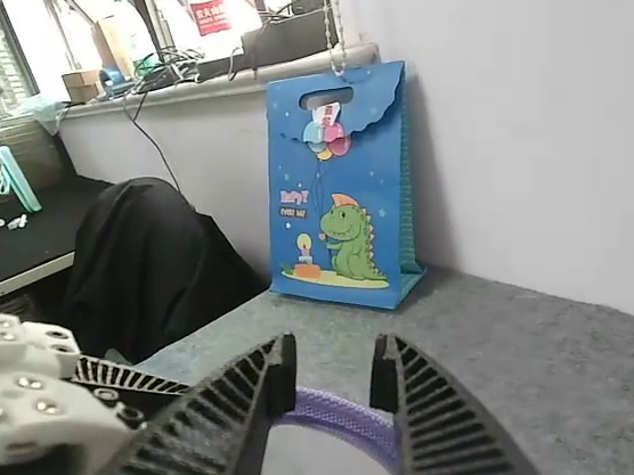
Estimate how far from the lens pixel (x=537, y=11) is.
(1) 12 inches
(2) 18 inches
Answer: 2
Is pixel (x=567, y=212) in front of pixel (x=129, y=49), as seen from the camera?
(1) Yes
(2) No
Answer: 1
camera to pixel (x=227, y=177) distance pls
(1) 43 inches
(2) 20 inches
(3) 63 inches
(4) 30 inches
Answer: 1
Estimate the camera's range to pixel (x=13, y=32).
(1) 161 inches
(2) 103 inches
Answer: 2
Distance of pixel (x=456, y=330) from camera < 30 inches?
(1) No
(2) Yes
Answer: 2
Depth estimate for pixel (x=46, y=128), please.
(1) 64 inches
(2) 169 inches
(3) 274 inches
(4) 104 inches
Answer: 4
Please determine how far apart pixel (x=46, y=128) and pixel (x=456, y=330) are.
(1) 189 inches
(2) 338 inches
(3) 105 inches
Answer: 3
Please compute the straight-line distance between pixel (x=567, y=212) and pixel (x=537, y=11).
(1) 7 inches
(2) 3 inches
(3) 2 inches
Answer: 1
